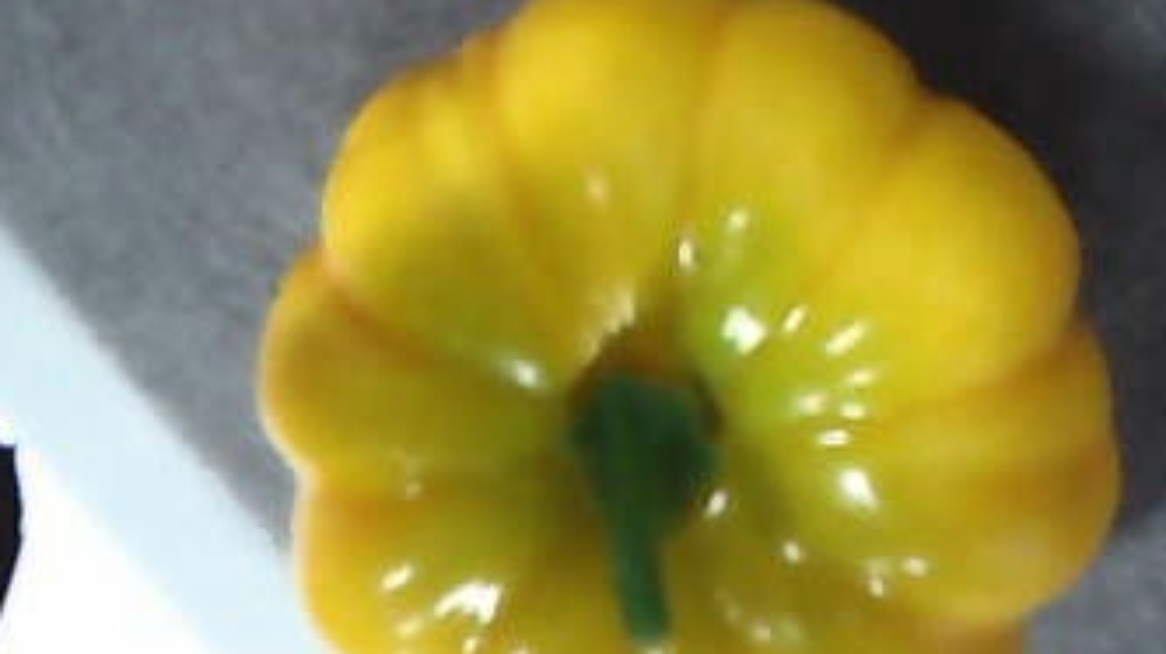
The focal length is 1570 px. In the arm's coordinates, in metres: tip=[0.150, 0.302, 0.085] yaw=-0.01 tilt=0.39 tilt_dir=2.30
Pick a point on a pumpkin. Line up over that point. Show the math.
Pumpkin: at (681, 389)
Where the gripper would land: (637, 454)
Gap right in the image ≈ 0.003 m
Gap up in the image ≈ 0.004 m
Image right, in the arm's axes = (cos(yaw), sin(yaw)) = (cos(-0.01), sin(-0.01)) = (1.000, -0.010)
Image up, in the arm's axes = (-sin(yaw), cos(yaw)) = (0.010, 1.000)
Move = gap right × image right + gap up × image up = 0.003 × (1.000, -0.010) + 0.004 × (0.010, 1.000) = (0.003, 0.004) m
Target = tip + move = (0.150, 0.302) + (0.003, 0.004) = (0.153, 0.306) m
Distance to move = √(0.003² + 0.004²) = 0.005 m
Already lined up (within 0.02 m)? 0.005 < 0.02, so yes
